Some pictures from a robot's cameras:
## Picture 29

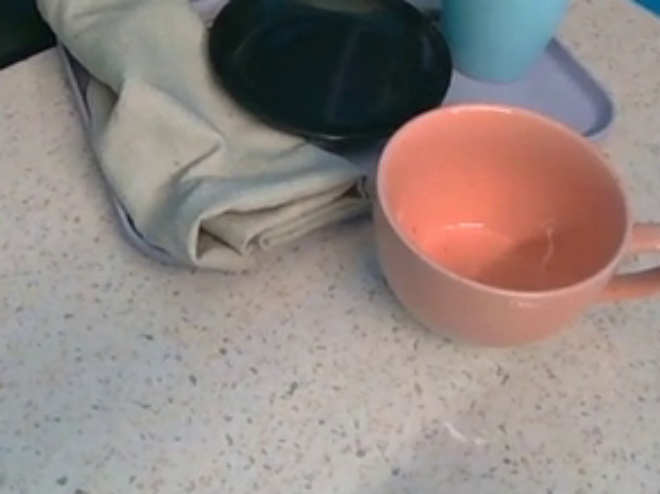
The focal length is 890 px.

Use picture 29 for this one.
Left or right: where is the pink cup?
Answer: right
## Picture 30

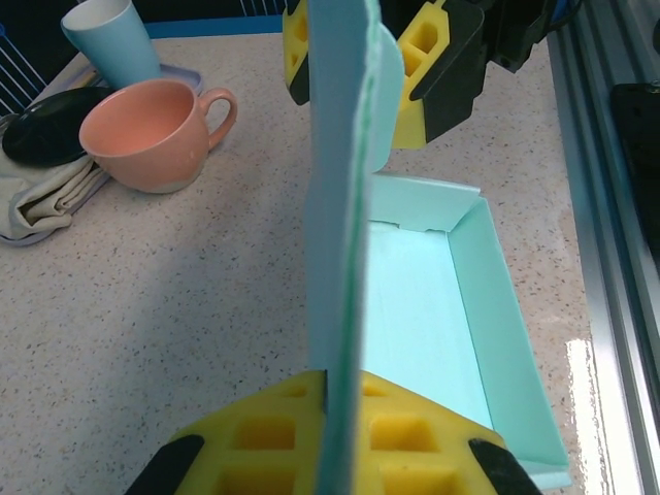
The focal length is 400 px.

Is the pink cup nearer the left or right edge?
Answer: left
